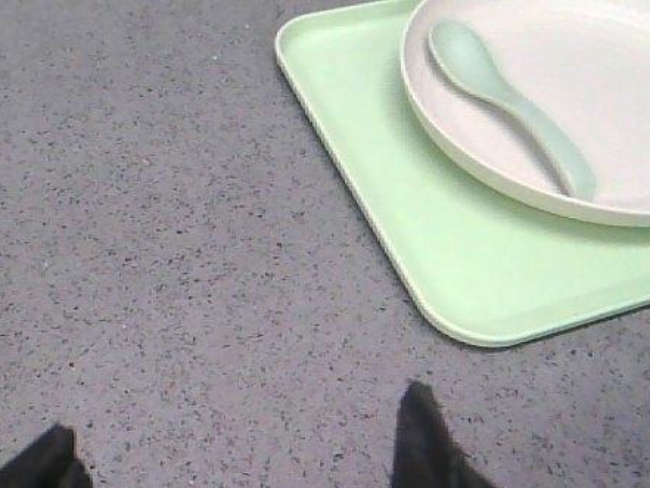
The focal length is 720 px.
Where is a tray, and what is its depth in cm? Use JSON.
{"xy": [475, 264], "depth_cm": 36.7}
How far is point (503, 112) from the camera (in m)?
0.424
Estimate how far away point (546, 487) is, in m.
0.301
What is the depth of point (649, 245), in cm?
37.6
